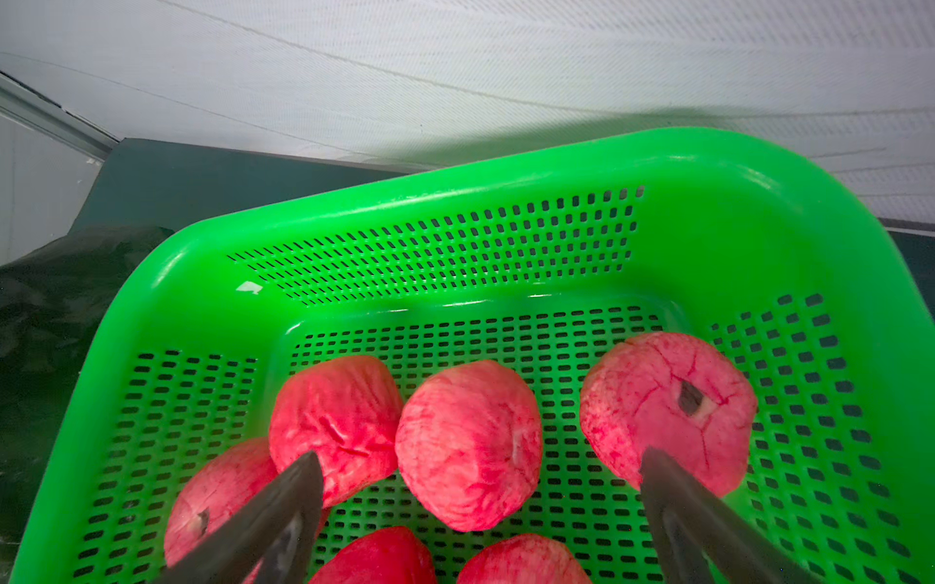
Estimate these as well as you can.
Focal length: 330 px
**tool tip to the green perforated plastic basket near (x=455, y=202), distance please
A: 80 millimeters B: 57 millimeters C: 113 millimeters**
C

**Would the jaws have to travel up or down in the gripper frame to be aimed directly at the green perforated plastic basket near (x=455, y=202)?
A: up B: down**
A

